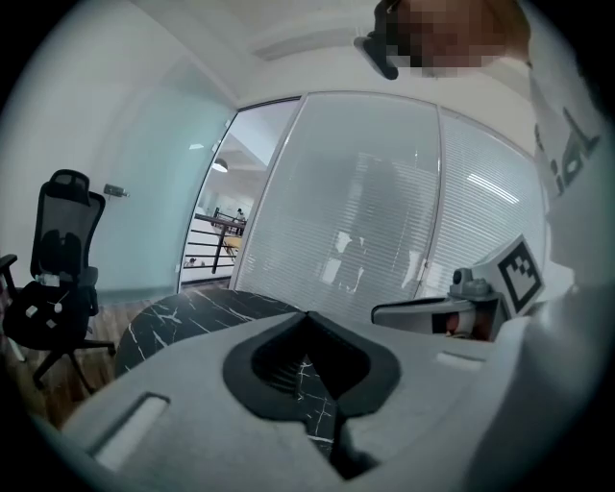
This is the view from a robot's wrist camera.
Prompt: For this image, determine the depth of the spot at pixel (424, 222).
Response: That's 0.672 m.

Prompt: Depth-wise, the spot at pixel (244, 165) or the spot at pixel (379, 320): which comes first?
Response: The spot at pixel (379, 320) is closest.

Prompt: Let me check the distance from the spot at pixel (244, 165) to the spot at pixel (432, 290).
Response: Roughly 3.050 m in a straight line.

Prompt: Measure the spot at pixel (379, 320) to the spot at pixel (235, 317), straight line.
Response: ~0.594 m

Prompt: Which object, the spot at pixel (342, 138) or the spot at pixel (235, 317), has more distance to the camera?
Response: The farther one is the spot at pixel (342, 138).

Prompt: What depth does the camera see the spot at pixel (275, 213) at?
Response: It's roughly 0.951 m from the lens.

